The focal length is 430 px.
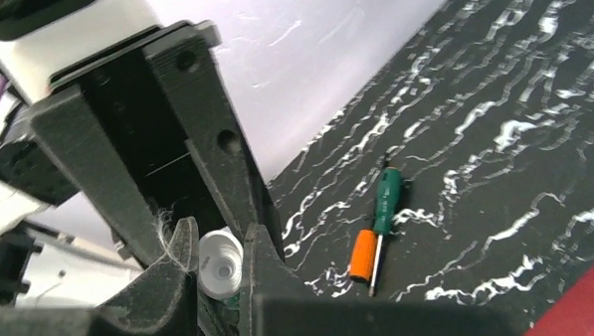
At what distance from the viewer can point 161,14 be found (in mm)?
604

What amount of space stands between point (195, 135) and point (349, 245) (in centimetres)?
45.2

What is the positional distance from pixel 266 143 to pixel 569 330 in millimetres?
528

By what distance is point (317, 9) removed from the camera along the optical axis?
0.669 metres

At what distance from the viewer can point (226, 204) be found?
16.0cm

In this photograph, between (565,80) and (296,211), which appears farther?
(296,211)

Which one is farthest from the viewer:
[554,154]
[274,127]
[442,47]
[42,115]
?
[274,127]

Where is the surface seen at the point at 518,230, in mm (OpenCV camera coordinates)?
(214, 61, 441)

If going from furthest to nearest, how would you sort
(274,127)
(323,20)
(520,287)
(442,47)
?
(274,127) → (323,20) → (442,47) → (520,287)

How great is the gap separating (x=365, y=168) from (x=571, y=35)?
27.7cm

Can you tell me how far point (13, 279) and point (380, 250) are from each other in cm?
41.2

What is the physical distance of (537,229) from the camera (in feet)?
1.410

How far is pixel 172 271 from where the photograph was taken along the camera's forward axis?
3.71 inches

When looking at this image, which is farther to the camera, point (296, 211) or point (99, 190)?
point (296, 211)

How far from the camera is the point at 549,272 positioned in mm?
406

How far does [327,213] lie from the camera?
0.642 m

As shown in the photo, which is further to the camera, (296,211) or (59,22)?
(296,211)

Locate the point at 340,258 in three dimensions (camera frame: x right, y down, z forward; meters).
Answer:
(0.057, 0.122, 0.583)

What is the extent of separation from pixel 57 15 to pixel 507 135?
18.54 inches

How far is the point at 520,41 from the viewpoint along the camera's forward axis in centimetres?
54.2

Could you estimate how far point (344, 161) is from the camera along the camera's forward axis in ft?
2.186

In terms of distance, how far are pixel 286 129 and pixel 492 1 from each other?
1.183 feet

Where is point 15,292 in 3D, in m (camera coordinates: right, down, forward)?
(-0.287, 0.128, 0.406)
